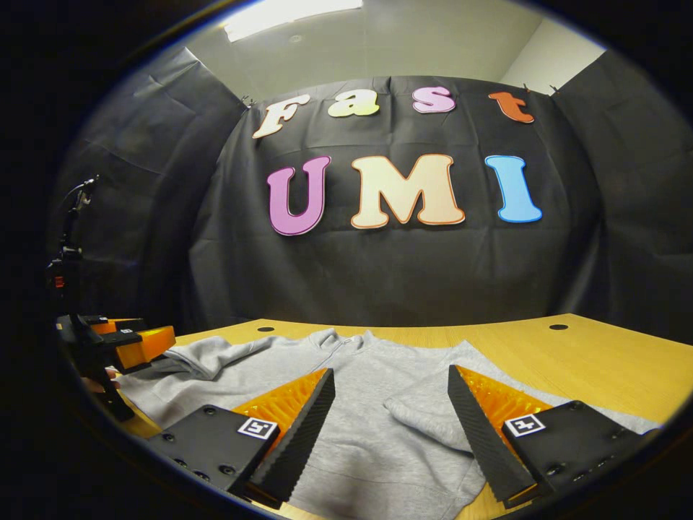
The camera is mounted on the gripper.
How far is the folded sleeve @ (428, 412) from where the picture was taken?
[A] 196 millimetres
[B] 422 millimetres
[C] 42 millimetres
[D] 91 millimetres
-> A
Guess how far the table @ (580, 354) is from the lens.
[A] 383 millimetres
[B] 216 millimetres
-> B
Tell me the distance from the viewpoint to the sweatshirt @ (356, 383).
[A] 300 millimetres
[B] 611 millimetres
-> A
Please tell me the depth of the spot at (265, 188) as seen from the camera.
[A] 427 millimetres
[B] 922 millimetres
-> B
